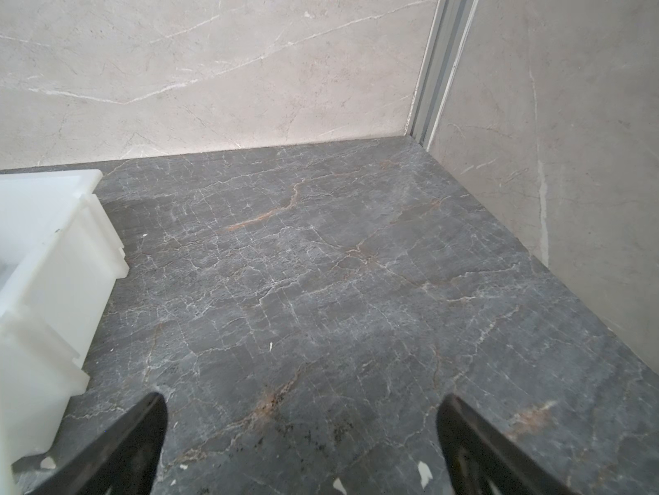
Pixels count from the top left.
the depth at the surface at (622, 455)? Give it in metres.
0.175 m.
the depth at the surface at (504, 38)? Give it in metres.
0.323 m.
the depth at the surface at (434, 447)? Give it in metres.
0.167 m.
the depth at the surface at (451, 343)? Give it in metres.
0.213 m.
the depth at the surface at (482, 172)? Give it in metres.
0.373 m.
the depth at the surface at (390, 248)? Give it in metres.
0.276 m.
